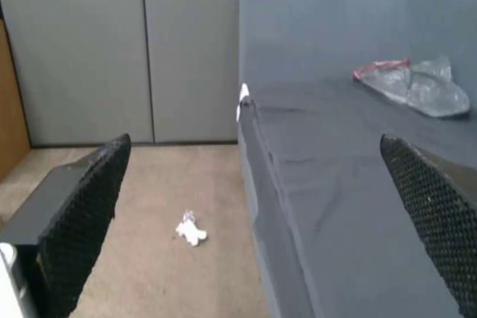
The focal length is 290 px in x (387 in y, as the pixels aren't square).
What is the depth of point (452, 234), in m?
0.082
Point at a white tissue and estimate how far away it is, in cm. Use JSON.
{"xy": [187, 229], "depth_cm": 91.4}
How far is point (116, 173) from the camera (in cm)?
10.9
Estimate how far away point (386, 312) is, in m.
0.299
